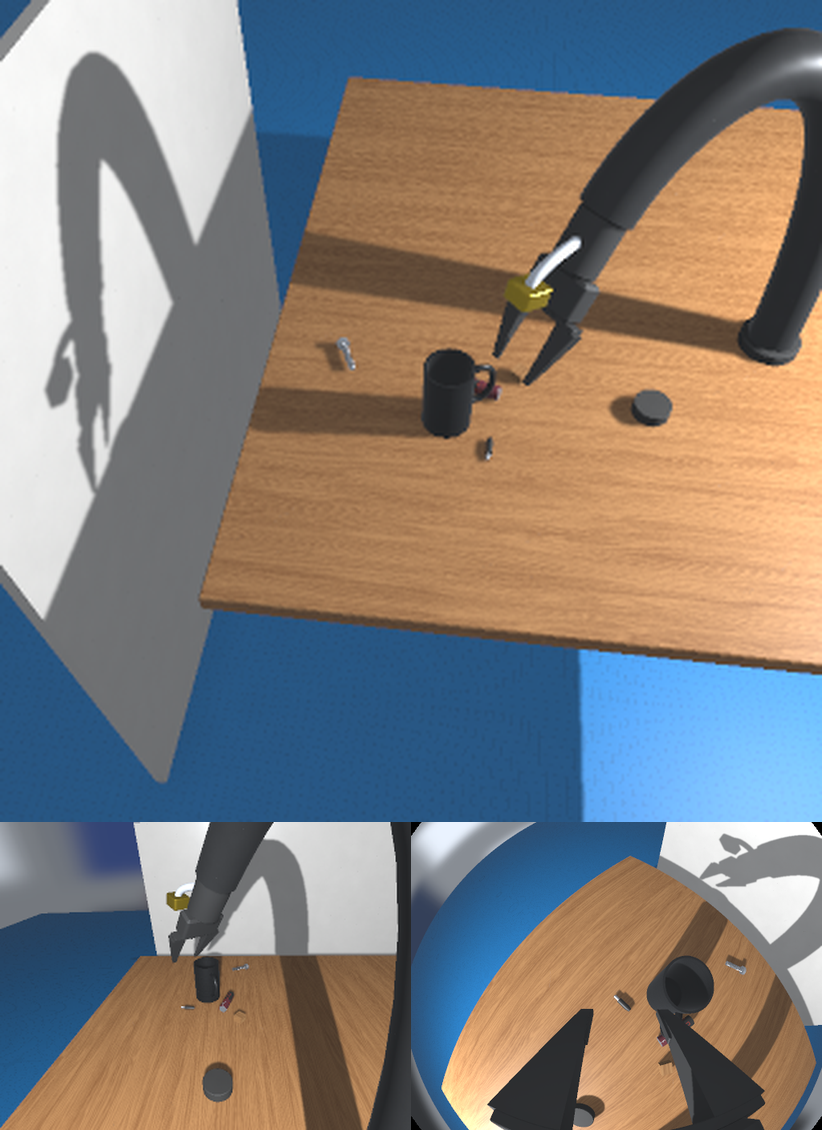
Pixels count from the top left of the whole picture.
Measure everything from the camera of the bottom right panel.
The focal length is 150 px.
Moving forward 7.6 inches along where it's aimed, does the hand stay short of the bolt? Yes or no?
No

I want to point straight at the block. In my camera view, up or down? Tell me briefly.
Down, in the image.

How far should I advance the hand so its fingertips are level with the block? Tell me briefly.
I'd say 2.3 inches.

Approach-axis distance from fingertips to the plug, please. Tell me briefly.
5.2 inches along the approach axis.

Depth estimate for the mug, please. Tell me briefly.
It's 10.3 inches away.

